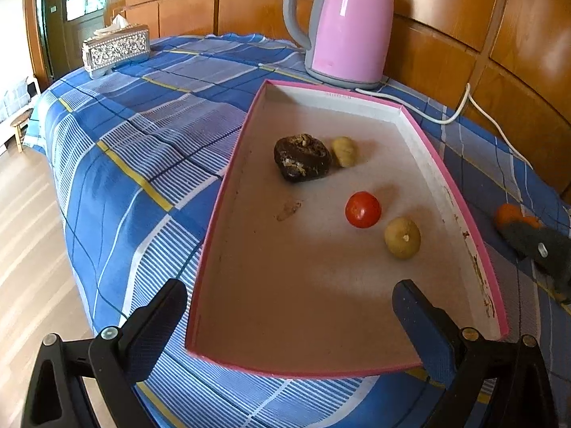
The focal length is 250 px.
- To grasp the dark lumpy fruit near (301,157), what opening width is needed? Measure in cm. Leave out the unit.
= 4.5
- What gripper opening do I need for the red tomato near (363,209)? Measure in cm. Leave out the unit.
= 2.5
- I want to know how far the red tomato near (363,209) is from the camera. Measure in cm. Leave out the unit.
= 16.2
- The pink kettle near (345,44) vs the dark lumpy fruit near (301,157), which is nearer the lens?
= dark lumpy fruit
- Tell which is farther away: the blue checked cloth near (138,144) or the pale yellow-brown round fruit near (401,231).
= blue checked cloth
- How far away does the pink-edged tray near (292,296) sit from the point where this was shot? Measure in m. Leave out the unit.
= 0.137
